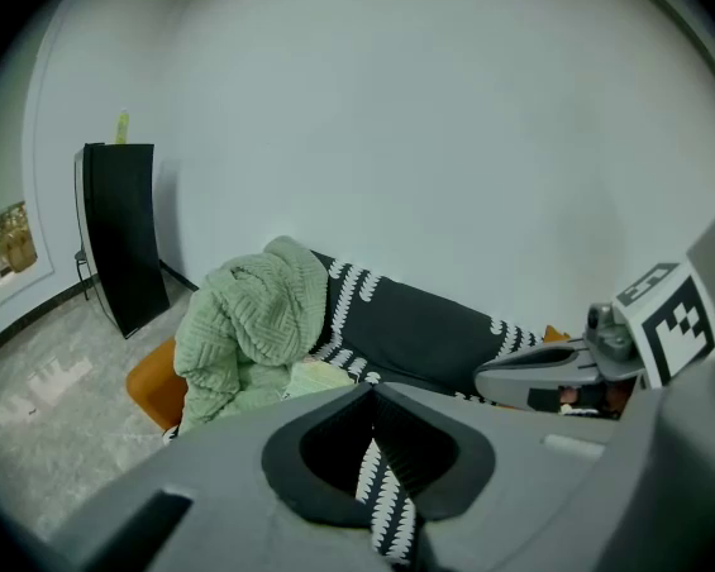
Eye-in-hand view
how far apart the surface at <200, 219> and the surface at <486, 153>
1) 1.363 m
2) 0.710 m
1) 1.363 m

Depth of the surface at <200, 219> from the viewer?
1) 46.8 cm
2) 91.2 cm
2) 91.2 cm

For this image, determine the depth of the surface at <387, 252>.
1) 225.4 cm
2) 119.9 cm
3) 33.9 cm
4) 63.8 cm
4) 63.8 cm

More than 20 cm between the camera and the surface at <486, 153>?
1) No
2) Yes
2) Yes

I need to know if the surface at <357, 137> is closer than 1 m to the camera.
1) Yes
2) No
1) Yes

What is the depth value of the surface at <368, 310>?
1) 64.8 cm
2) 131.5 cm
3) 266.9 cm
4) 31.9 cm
1) 64.8 cm

